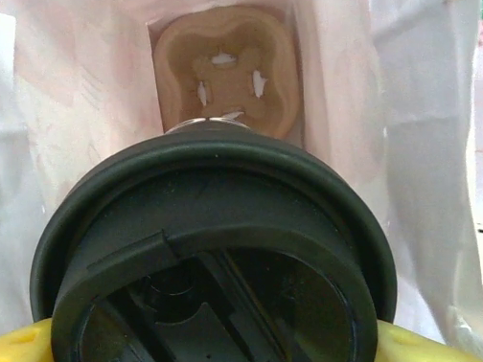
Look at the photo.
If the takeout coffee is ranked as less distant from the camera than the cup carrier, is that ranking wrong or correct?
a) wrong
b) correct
b)
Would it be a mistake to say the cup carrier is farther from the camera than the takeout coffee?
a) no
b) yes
a)
